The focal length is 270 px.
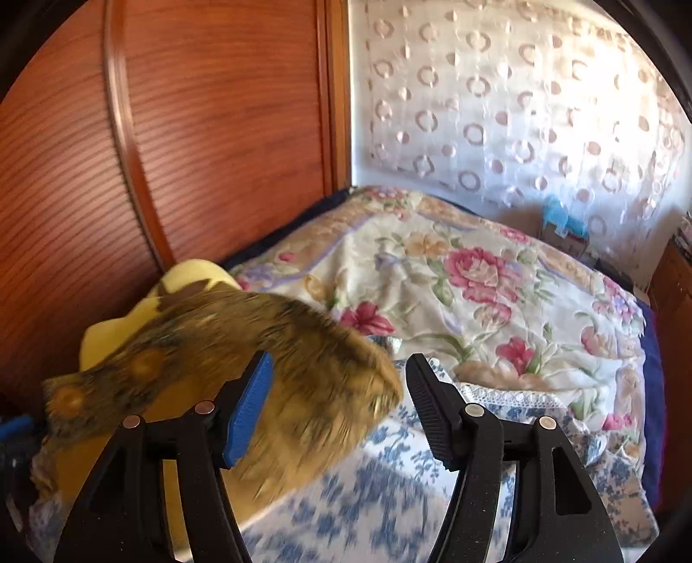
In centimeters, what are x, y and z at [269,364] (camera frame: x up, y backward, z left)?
(-3.3, -10.9, 3.0)

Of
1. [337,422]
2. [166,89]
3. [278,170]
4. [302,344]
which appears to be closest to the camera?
[337,422]

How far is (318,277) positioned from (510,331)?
1.680ft

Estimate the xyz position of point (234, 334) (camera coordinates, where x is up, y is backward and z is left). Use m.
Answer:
(-0.031, -0.165, 0.069)

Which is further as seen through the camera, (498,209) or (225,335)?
(498,209)

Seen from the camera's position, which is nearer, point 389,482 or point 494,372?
point 389,482

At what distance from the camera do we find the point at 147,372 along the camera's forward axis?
0.517 feet

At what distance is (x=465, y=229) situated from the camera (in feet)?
2.93

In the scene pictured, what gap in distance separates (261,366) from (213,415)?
33 mm

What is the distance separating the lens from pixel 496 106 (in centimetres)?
105.5

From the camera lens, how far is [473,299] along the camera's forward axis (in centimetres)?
65.0

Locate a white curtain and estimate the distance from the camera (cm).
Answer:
(519, 108), 97.5 cm

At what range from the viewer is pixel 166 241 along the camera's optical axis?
56.1 cm

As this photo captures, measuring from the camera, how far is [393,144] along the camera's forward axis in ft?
5.27

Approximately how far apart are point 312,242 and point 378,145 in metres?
1.30

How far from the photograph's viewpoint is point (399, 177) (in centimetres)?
173.2

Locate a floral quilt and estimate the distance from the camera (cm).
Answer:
(475, 295), 66.2 cm

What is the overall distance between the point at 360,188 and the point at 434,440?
115.0 cm

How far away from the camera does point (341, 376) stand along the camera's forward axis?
14.4 cm
